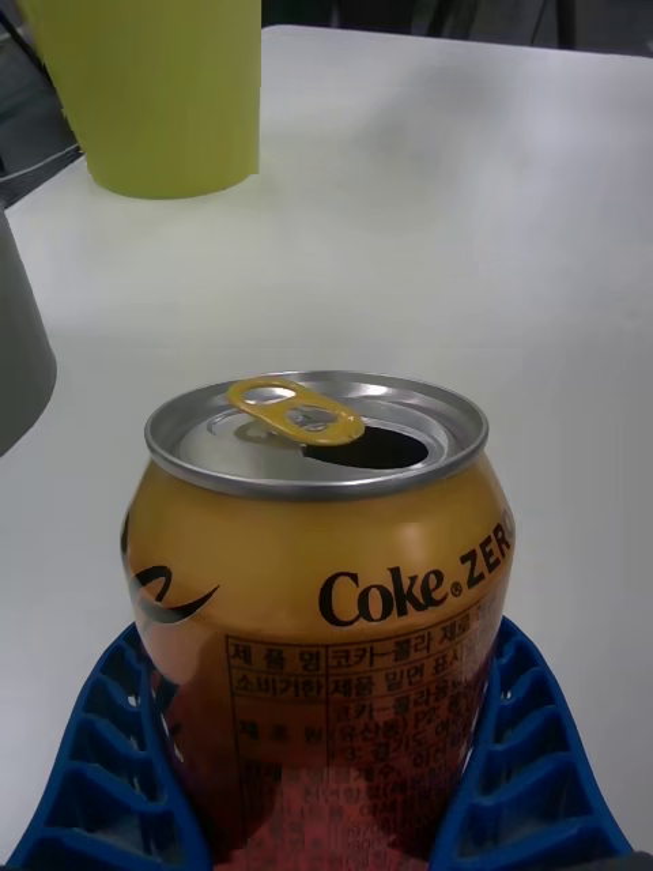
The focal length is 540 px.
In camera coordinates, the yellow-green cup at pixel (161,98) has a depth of 40.7 cm.
